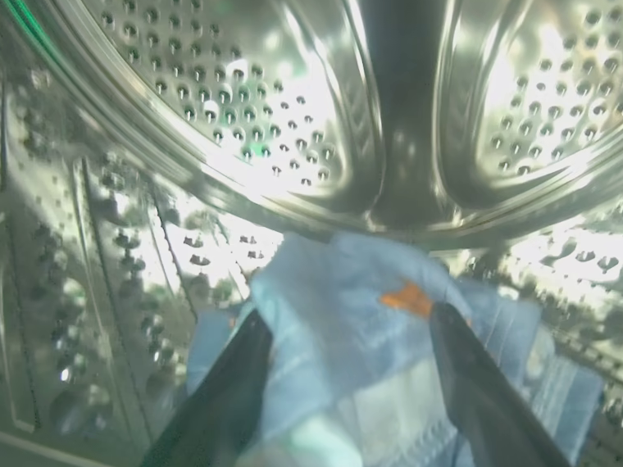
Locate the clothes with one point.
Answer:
[341,368]

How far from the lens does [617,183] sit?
0.276m

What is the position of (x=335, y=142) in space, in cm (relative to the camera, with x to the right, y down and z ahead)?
(1.9, -6.9, 31.7)

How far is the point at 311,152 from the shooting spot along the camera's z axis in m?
0.326

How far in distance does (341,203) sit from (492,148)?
12.6 cm

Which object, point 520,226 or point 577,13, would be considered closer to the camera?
point 577,13

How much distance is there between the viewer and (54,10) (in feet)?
0.978

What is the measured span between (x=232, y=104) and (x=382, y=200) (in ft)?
0.445

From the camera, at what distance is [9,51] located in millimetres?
283

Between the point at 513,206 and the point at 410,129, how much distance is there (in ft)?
0.350

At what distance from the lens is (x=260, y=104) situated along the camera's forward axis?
1.040ft

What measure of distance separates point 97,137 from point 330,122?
6.60 inches

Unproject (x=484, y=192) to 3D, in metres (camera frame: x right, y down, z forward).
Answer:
(0.136, -0.033, 0.309)

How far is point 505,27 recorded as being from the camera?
243mm

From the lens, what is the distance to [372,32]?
260 mm

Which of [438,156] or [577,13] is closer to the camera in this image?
[577,13]

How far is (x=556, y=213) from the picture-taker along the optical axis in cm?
29.9

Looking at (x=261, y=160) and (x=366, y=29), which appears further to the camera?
(x=261, y=160)
